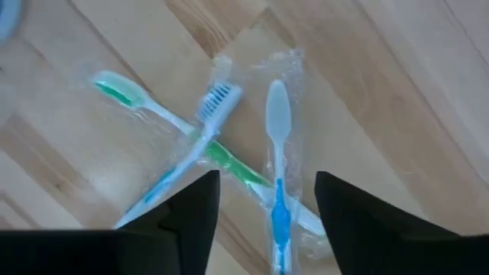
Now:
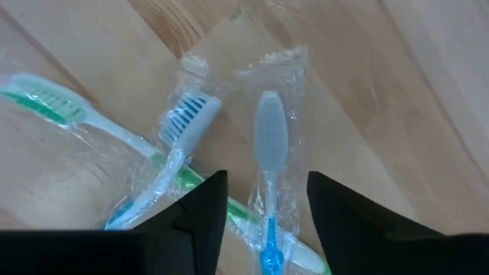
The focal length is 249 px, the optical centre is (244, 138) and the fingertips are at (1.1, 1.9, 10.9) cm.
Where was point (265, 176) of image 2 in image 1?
[274, 147]
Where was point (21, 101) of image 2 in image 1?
[105, 90]
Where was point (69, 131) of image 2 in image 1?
[131, 113]
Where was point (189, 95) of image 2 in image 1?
[219, 84]
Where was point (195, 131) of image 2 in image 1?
[222, 111]
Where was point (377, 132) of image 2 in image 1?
[366, 114]
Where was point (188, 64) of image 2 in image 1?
[218, 62]
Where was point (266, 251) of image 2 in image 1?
[274, 209]
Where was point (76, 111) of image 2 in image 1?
[138, 98]
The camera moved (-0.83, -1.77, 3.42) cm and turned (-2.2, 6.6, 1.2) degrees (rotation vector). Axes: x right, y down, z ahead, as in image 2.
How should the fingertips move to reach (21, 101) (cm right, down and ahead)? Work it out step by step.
In image 1: (105, 90)
Lens distortion: small
Corrected for the turn = (105, 90) rotated by (2.2, -6.6, -1.2) degrees = (62, 79)
Disparity in x = 62 - 21 = 41 px
Pixels from centre = 62 - 244 = -182 px
Depth = (focal length × move right - pixels from centre × move ahead) / disparity = (249 × (-0.83) - (-182) × 3.42) / 41 = (-206.67 - (-622.44)) / 41 = 415.77 / 41 = 10.1 cm
Right of the camera ≈ -9.2 cm
Down from the camera ≈ -1.5 cm
From the fingertips = (right, down, depth) - fingertips = (-9.2, -1.5, 10.1) - (1.1, 1.9, 10.9) = (-10.3, -3.4, -0.8) cm
Between the fingers? no
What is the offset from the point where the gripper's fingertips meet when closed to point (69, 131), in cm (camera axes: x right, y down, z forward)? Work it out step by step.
In image 1: (131, 113)
Lens distortion: small
Corrected for the turn = (131, 113) rotated by (2.2, -6.6, -1.2) degrees = (93, 104)
Disparity in y = 104 - 131 = -27 px
Pixels from centre = 104 - 138 = -34 px
Depth = (focal length × move down - pixels from centre × move ahead) / disparity = (249 × (-1.77) - (-34) × 3.42) / (-27) = (-440.73 - (-116.28)) / (-27) = -324.45 / (-27) = 12.0 cm
Right of the camera ≈ -8.6 cm
Down from the camera ≈ -0.4 cm
From the fingertips = (right, down, depth) - fingertips = (-8.6, -0.4, 12.0) - (1.1, 1.9, 10.9) = (-9.7, -2.3, 1.1) cm
Between the fingers? no
